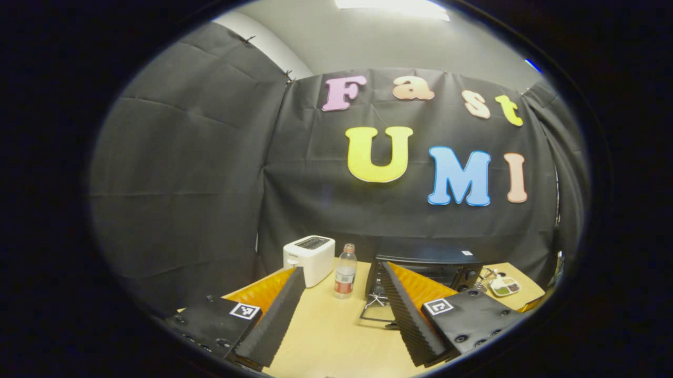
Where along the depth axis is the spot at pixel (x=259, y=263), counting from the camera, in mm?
941 mm
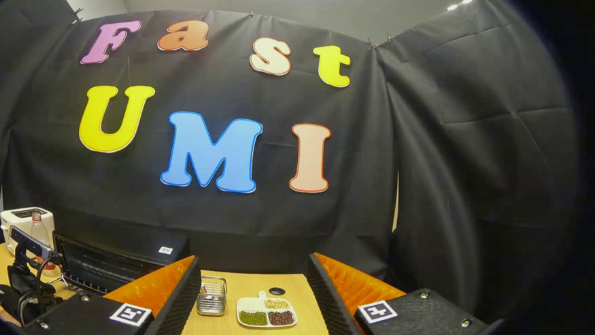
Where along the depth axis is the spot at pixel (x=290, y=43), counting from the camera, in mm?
850 mm
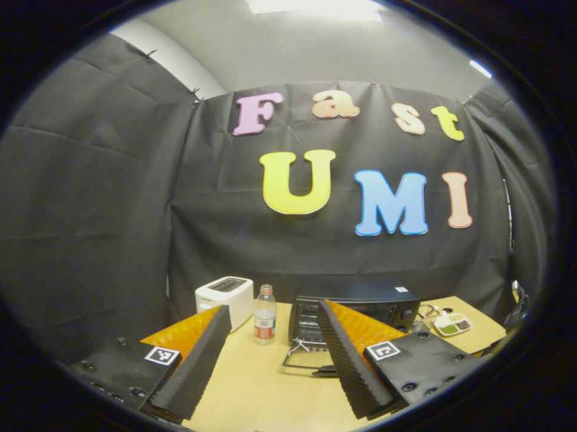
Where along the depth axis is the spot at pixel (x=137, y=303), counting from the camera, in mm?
579 mm
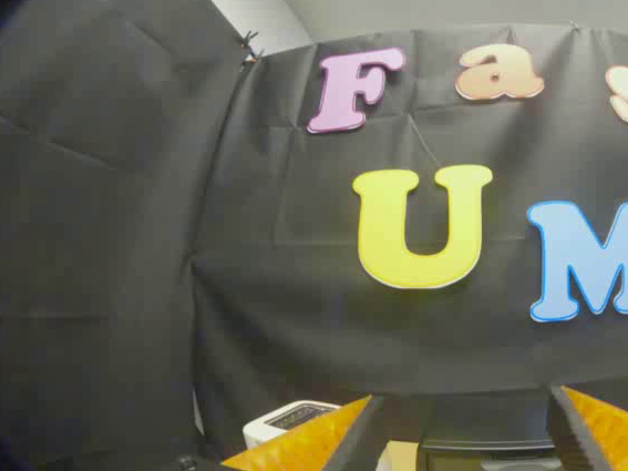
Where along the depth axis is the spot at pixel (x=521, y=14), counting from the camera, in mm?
1316 mm
